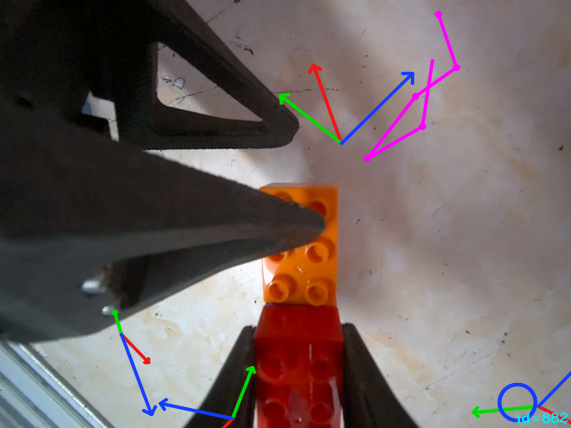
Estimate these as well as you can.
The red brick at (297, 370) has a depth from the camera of 8 cm.
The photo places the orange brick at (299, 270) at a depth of 10 cm.
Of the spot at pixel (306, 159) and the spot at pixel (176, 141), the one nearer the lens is the spot at pixel (176, 141).
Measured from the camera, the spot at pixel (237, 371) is 7 cm away.
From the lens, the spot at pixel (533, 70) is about 12 cm away.
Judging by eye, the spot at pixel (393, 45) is 13 cm from the camera.
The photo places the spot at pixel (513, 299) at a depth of 15 cm.
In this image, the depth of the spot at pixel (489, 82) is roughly 13 cm.
